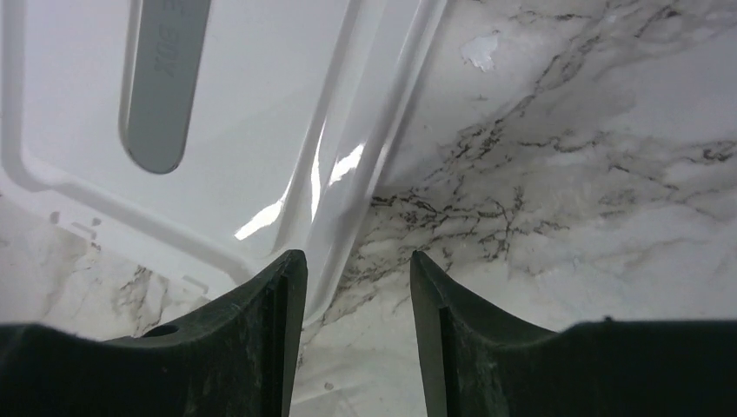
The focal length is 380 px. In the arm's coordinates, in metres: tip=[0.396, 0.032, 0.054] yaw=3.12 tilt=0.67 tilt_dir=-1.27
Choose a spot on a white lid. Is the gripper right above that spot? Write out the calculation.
White lid: pixel (305, 78)
Going straight down, the gripper lands at: (379, 231)
Offset right in the picture ≈ -0.034 m
Offset up in the picture ≈ 0.072 m
Picture right, in the arm's axes = (cos(yaw), sin(yaw)) = (cos(3.12), sin(3.12)) = (-1.000, 0.022)
Picture up, in the arm's axes = (-sin(yaw), cos(yaw)) = (-0.022, -1.000)
Move = offset right · picture right + offset up · picture up = -0.034 · (-1.000, 0.022) + 0.072 · (-0.022, -1.000) = (0.032, -0.073) m
Goal = tip + move = (0.396, 0.032) + (0.032, -0.073) = (0.428, -0.041) m
Length of the move = √(0.032² + (-0.073)²) = 0.080 m
Lined up (within 0.02 m)? 0.080 ≥ 0.02, so no
